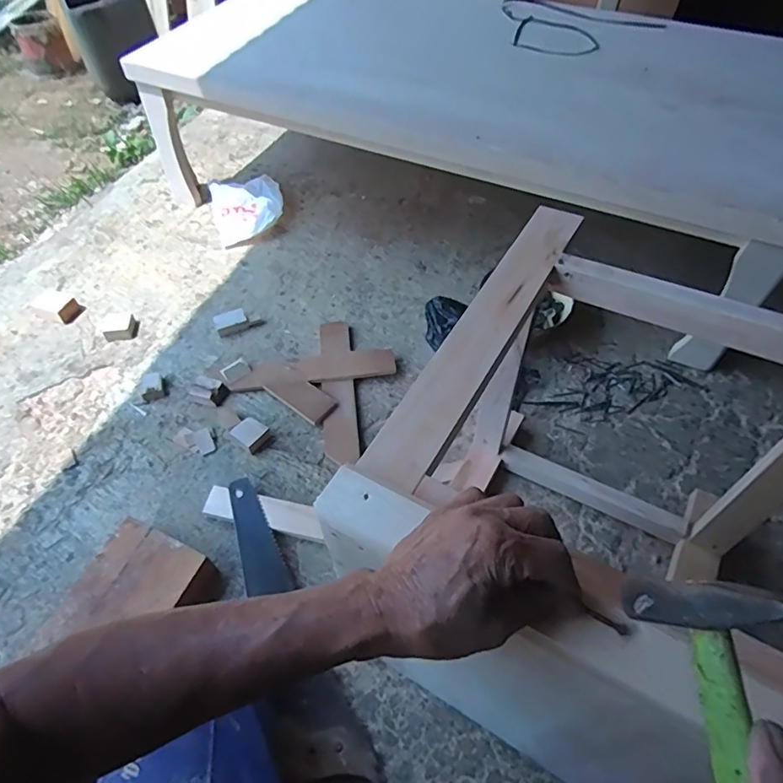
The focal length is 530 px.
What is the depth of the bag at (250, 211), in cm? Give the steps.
Edges: (212, 216), (283, 206)
Actual span ~ 18.7 cm
Apparent span = sqrt((283 - 212)**2 + (216 - 206)**2) = 72 px
Distance = focal length * actual span / apparent span = 530 * 18.7 / 72 = 137.7 cm
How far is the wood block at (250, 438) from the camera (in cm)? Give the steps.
Edges: (238, 422), (265, 444)
Actual span ~ 6.4 cm
Apparent span = sqrt((265 - 238)**2 + (444 - 422)**2) = 35 px
Distance = focal length * actual span / apparent span = 530 * 6.4 / 35 = 96.9 cm
